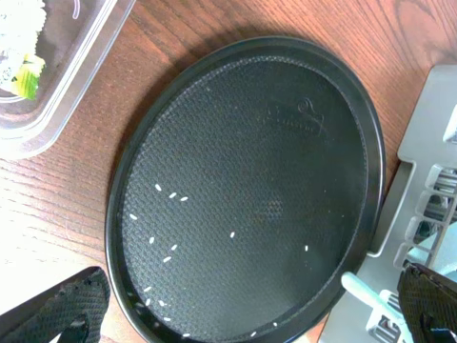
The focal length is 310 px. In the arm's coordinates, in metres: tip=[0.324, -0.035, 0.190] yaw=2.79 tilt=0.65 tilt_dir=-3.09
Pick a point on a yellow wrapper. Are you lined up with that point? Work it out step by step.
Yellow wrapper: pixel (29, 78)
Going straight down, the gripper lands at: (117, 171)
Offset right in the picture: about -0.049 m
Offset up in the picture: about 0.068 m
Picture right, in the arm's axes = (cos(yaw), sin(yaw)) = (cos(2.79), sin(2.79)) = (-0.939, 0.344)
Picture up, in the arm's axes = (-sin(yaw), cos(yaw)) = (-0.344, -0.939)
Move = offset right * picture right + offset up * picture up = -0.049 * (-0.939, 0.344) + 0.068 * (-0.344, -0.939) = (0.023, -0.081) m
Goal = tip + move = (0.324, -0.035) + (0.023, -0.081) = (0.347, -0.116) m
Length of the move = sqrt(0.023^2 + (-0.081)^2) = 0.084 m
Lined up (within 0.02 m)? 0.084 >= 0.02, so no
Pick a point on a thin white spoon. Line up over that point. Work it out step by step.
Thin white spoon: pixel (364, 290)
Going straight down, the gripper lands at: (117, 171)
Offset right in the picture: about 0.279 m
Offset up in the picture: about -0.183 m
Picture right, in the arm's axes = (cos(yaw), sin(yaw)) = (cos(2.79), sin(2.79)) = (-0.939, 0.344)
Picture up, in the arm's axes = (-sin(yaw), cos(yaw)) = (-0.344, -0.939)
Move = offset right * picture right + offset up * picture up = 0.279 * (-0.939, 0.344) + (-0.183) * (-0.344, -0.939) = (-0.199, 0.268) m
Goal = tip + move = (0.324, -0.035) + (-0.199, 0.268) = (0.125, 0.233) m
Length of the move = sqrt((-0.199)^2 + 0.268^2) = 0.334 m
Lined up before moving (within 0.02 m)? 0.334 >= 0.02, so no
